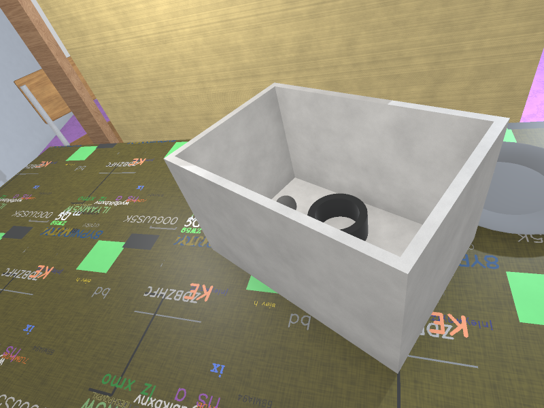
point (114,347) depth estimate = 53.3cm
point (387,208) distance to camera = 60.3cm
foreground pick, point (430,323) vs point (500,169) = Point (430,323)
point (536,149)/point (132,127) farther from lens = Point (132,127)
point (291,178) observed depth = 73.5cm
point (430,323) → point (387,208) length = 21.8cm
